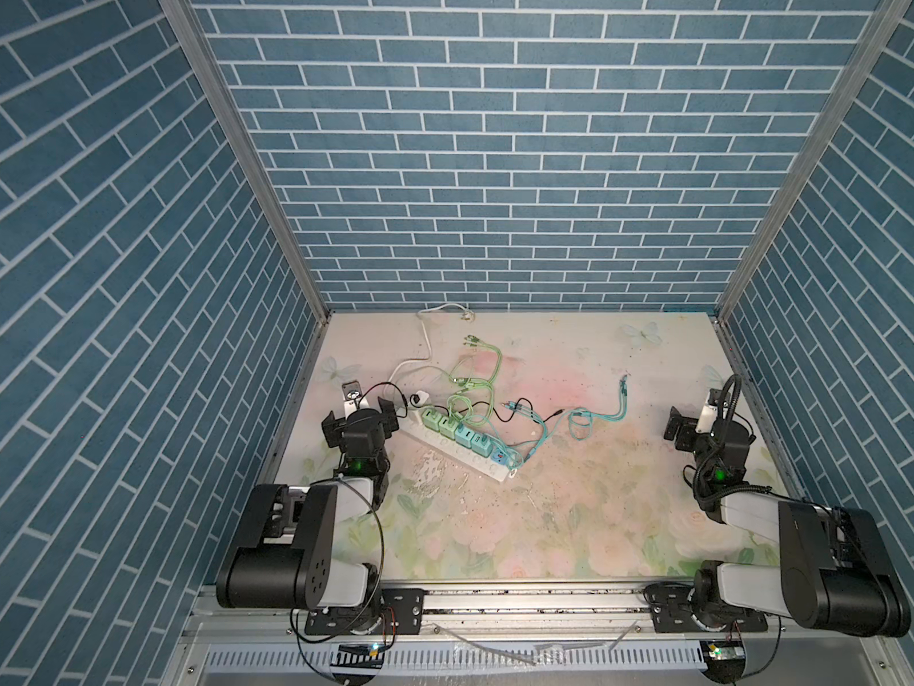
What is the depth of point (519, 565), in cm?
80.8
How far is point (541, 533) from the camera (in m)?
0.845
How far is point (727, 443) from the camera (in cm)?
69.1
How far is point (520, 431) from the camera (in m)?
0.995
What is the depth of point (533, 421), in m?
1.007
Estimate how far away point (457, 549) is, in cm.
82.6
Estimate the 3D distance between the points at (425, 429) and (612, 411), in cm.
45.0
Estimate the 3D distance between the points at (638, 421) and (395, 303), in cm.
76.8
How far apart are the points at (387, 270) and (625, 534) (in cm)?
88.4
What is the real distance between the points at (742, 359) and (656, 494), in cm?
54.0
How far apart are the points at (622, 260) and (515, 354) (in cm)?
38.5
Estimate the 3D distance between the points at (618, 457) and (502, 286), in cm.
56.7
